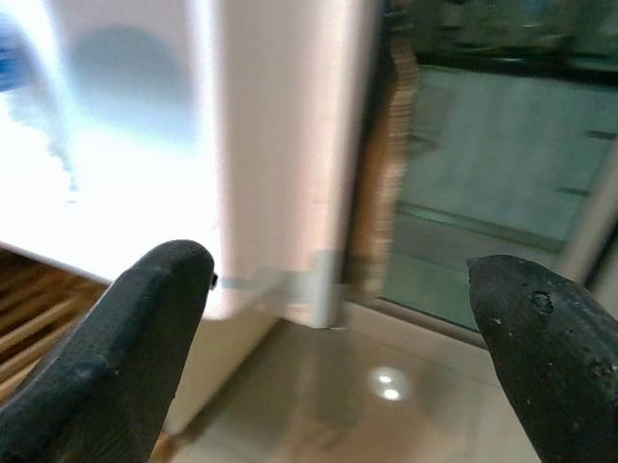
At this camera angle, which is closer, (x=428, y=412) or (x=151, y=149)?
(x=151, y=149)

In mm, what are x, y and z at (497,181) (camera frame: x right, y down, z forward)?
(478, -117, 985)

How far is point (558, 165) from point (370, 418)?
72.8 centimetres

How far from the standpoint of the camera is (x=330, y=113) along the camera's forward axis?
226 millimetres

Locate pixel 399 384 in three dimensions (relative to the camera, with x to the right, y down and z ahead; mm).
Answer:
(224, 387, 965)

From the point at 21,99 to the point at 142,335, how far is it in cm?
34.3

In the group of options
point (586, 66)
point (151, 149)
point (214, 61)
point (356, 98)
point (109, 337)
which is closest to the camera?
point (109, 337)

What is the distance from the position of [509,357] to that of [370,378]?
969 mm

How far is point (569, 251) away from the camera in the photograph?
96.5cm

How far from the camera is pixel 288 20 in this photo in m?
0.19

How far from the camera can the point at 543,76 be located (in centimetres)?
85.2

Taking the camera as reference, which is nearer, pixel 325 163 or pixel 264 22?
pixel 264 22

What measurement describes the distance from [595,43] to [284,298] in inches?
35.69

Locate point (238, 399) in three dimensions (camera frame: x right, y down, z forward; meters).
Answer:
(-0.165, 0.406, 0.923)

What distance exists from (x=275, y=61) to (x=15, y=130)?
0.25 meters

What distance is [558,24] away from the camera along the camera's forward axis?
812 millimetres

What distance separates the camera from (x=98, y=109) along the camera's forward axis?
28.2 centimetres

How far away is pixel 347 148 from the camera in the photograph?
9.36 inches

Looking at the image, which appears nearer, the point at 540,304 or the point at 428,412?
the point at 540,304

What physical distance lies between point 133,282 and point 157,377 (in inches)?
0.69

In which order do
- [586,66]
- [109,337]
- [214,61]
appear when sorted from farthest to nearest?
[586,66] → [214,61] → [109,337]

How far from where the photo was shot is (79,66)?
27.2cm

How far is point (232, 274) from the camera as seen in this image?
23.2 centimetres
